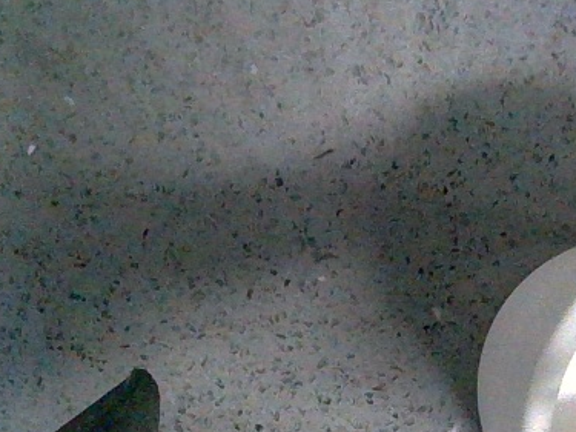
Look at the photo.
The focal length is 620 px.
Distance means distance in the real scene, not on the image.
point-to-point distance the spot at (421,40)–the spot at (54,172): 0.118 m
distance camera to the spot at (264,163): 0.185 m
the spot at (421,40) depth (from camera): 0.183 m
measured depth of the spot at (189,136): 0.190 m
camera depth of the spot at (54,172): 0.195 m
